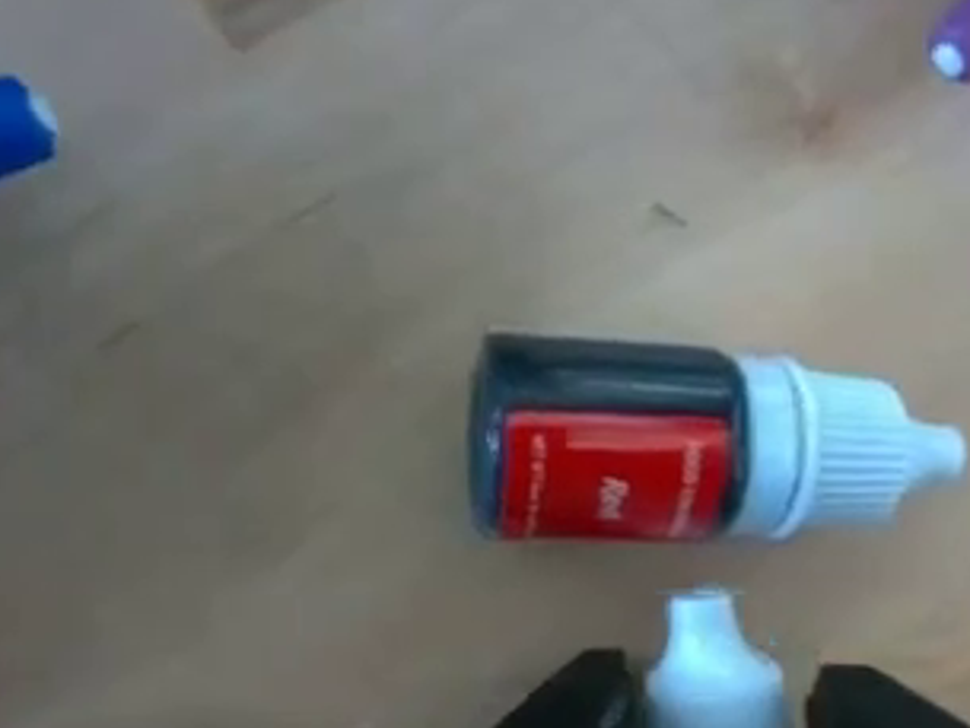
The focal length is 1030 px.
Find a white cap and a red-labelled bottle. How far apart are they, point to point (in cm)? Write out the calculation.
White cap: at (841, 456), depth: about 8.6 cm
Red-labelled bottle: at (640, 440), depth: about 8.1 cm
Offset across the image: about 1.7 cm
Depth offset = 8.6 - 8.1 = 0.5 cm
Distance = sqrt(offset across the image^2 + depth offset^2) = sqrt(1.7^2 + 0.5^2) = 1.8 cm
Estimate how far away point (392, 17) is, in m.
0.087
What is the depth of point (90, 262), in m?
0.084
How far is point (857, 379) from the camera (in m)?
0.089
